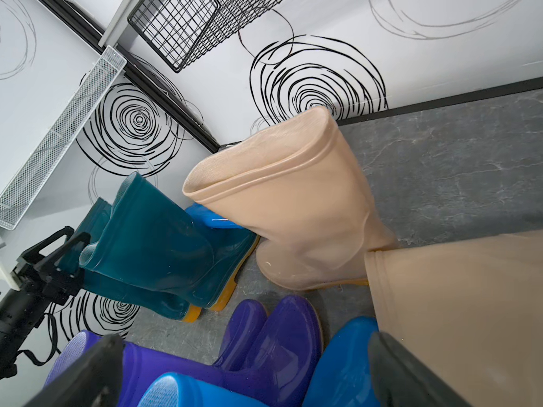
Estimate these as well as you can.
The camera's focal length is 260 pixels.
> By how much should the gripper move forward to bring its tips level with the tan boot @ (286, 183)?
141 millimeters
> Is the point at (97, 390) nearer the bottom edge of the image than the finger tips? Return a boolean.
true
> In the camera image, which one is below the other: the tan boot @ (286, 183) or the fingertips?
the fingertips
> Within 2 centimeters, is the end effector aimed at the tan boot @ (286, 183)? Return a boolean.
false
